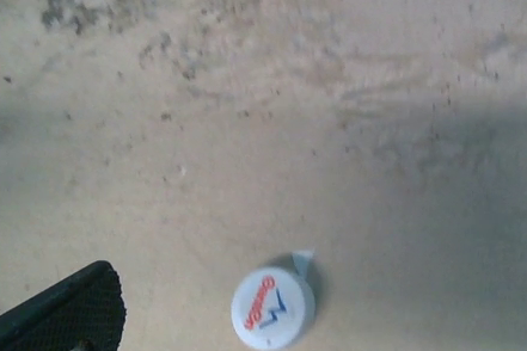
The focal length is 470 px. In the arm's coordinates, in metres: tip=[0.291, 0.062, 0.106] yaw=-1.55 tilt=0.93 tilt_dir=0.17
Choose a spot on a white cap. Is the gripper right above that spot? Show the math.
White cap: at (274, 302)
Where the gripper would land: (386, 313)
Gap right in the image ~ -0.043 m
Gap up in the image ~ 0.004 m
Image right, in the arm's axes = (cos(yaw), sin(yaw)) = (cos(-1.55), sin(-1.55)) = (0.021, -1.000)
Image up, in the arm's axes = (-sin(yaw), cos(yaw)) = (1.000, 0.021)
Move = gap right * image right + gap up * image up = -0.043 * (0.021, -1.000) + 0.004 * (1.000, 0.021) = (0.003, 0.043) m
New position = tip + move = (0.291, 0.062) + (0.003, 0.043) = (0.294, 0.105) m
Distance to move = sqrt(0.003**2 + 0.043**2) = 0.043 m
Lined up (within 0.02 m)? 0.043 >= 0.02, so no
